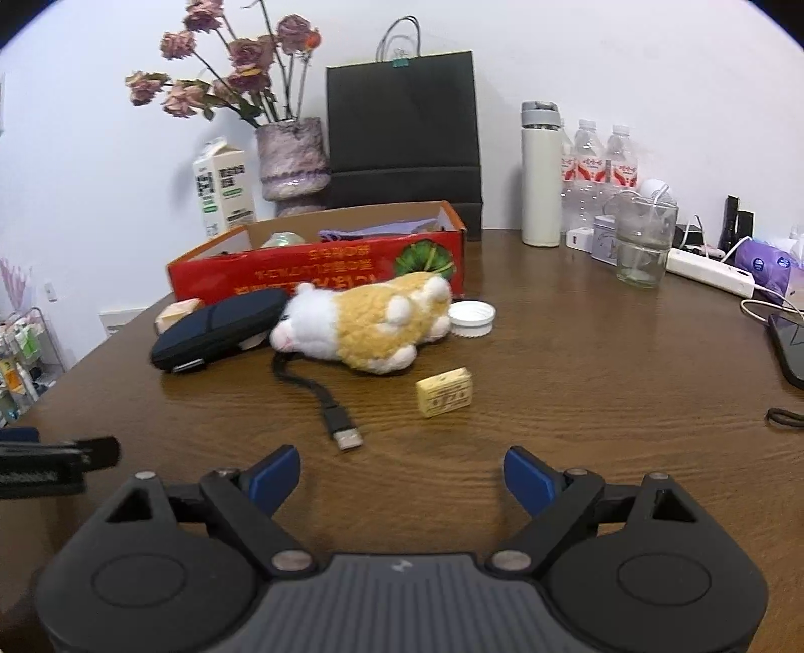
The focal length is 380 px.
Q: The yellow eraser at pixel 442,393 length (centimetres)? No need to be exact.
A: ~3cm
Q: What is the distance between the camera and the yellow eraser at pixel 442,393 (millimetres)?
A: ~211mm
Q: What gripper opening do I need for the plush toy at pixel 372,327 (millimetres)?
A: ~56mm
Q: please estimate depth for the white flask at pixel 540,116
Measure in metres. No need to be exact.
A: ~0.43m
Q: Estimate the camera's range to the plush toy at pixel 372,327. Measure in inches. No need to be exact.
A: ~9in
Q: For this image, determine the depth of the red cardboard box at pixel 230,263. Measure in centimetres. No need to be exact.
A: ~34cm
